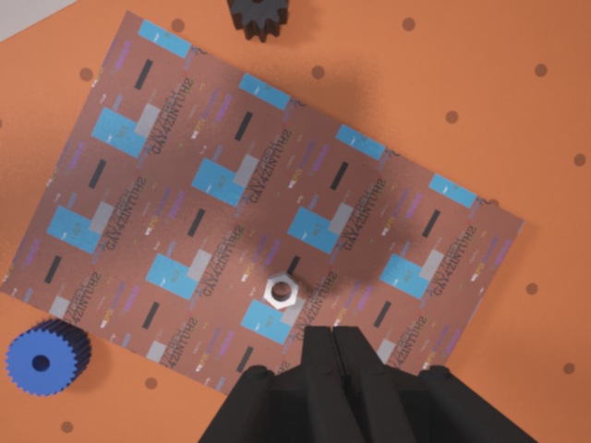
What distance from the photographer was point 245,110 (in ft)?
0.646

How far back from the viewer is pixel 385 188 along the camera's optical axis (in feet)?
0.667

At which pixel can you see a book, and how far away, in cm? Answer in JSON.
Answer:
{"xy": [239, 209], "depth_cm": 20.2}

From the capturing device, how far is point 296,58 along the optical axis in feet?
0.700

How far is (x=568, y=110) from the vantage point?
0.221 m

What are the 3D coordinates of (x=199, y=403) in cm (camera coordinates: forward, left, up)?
(23.1, 5.7, -10.9)

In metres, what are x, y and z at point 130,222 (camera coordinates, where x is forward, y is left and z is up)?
(0.200, 0.085, -0.001)

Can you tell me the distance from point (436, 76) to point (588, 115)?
0.302 ft

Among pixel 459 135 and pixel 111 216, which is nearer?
pixel 111 216

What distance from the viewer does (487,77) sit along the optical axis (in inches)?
8.59

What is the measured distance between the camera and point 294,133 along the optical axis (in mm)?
199

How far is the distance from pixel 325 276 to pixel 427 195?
69mm

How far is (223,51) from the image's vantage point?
212mm

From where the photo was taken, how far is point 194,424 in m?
0.232

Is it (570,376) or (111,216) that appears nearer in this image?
(111,216)

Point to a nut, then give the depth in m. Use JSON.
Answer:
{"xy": [281, 300], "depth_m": 0.201}

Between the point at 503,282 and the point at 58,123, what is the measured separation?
27.1 cm

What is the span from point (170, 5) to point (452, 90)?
16.2 cm

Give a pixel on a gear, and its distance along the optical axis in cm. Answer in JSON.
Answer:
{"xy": [60, 353], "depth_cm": 20.8}
